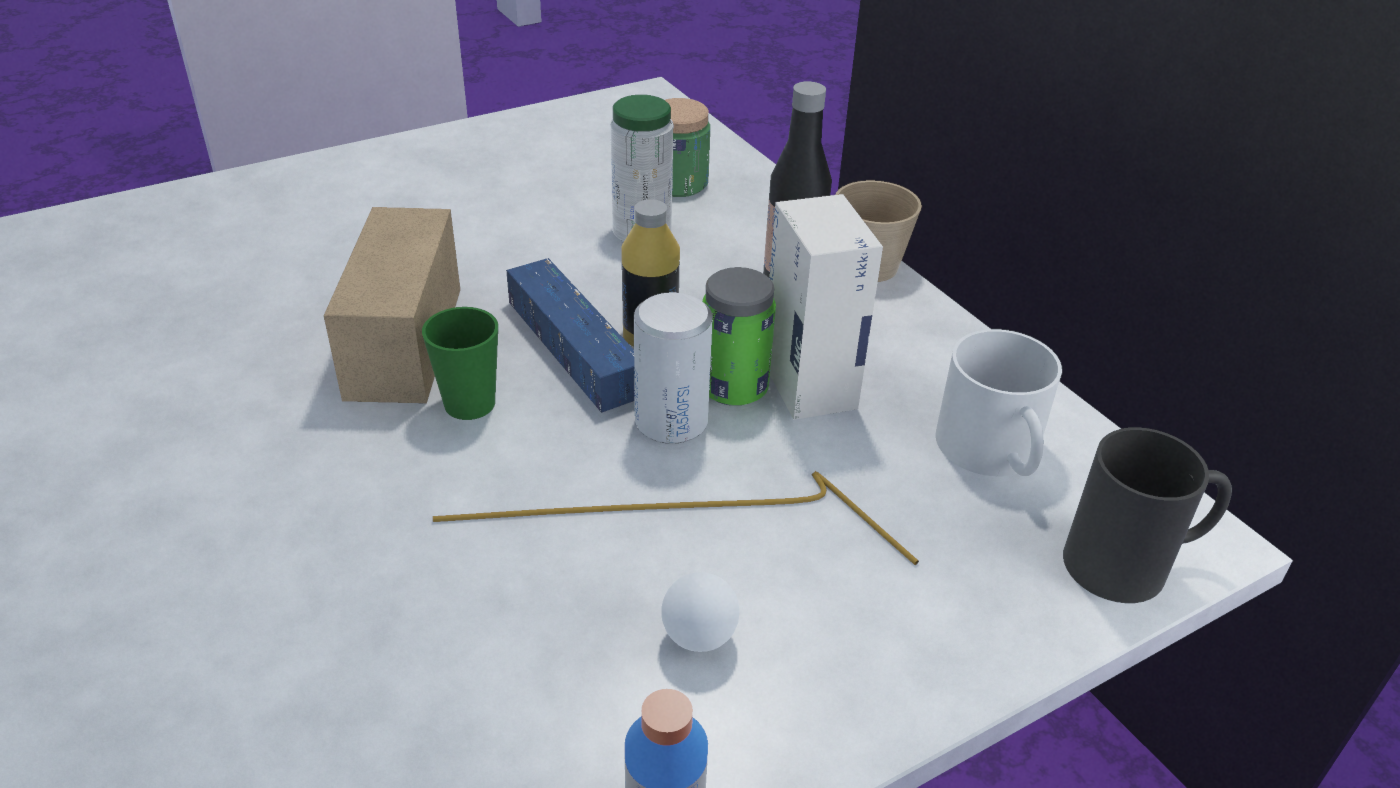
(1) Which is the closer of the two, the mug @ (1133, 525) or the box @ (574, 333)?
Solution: The mug is closer to the camera.
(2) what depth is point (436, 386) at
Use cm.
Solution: I'd say 106.5 centimetres.
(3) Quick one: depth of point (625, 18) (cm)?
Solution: 385.3 centimetres.
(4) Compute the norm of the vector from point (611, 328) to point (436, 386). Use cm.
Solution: The distance is about 17.2 centimetres.
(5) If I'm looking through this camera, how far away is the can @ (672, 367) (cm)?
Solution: Depth: 95.4 centimetres.
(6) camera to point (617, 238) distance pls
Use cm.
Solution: Its depth is about 127.8 centimetres.
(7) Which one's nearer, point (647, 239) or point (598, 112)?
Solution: Looks like point (647, 239).
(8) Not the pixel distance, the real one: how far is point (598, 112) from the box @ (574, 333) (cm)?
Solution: 55.9 centimetres or so.
